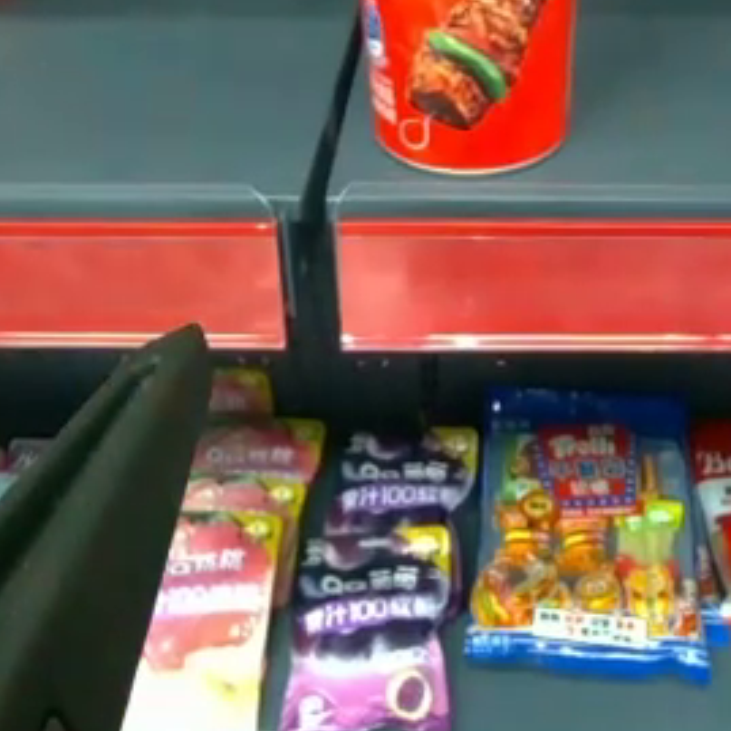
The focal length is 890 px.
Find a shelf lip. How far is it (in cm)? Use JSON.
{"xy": [713, 278], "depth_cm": 27.2}
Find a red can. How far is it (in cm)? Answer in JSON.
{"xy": [463, 20], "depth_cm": 25.0}
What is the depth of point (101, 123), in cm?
30.8
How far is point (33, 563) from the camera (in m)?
0.085
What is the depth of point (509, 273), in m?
0.272
